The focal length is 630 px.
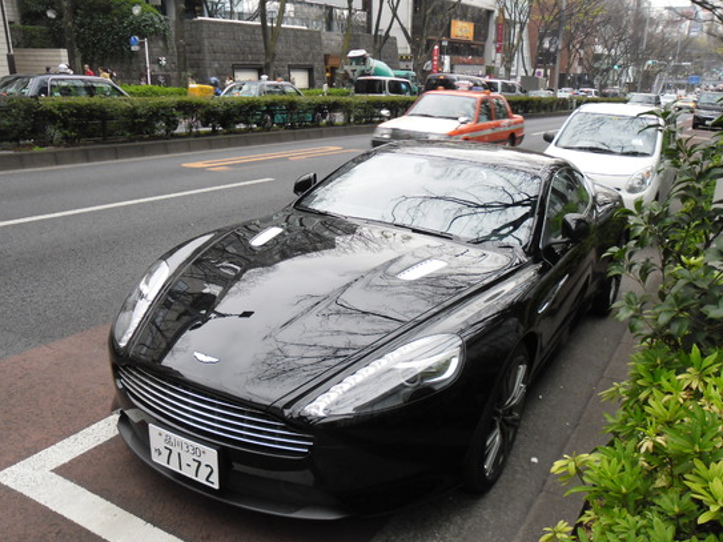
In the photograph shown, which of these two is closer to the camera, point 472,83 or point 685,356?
point 685,356

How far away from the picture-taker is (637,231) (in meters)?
2.82

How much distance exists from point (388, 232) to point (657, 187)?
6.15m

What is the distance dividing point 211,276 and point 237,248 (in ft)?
1.26

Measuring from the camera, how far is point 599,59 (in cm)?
7078

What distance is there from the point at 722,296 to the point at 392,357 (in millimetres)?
1245

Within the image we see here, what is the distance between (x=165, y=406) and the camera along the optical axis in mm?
2628

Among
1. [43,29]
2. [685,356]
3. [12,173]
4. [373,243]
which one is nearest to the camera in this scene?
[685,356]

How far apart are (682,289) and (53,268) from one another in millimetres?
5554

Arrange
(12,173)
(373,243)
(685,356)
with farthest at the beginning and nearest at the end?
(12,173) → (373,243) → (685,356)

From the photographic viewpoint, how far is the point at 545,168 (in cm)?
420

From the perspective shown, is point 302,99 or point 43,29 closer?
point 302,99

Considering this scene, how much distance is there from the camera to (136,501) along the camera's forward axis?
2849 mm

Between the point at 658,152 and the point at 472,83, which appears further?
the point at 472,83

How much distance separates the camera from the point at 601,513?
1802 millimetres

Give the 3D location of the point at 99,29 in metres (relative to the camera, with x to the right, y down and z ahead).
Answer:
(-12.72, -11.70, 30.83)

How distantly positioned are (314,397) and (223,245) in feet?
4.94

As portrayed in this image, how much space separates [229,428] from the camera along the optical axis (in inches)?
96.7

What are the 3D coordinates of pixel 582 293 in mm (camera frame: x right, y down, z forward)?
(1601, 164, 4521)

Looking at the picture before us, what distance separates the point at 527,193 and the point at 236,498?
8.23 ft

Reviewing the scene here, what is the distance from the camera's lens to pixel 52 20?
98.4ft

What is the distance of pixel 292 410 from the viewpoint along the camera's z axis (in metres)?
2.37

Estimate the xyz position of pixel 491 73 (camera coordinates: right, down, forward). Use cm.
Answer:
(1223, -1845, 5860)
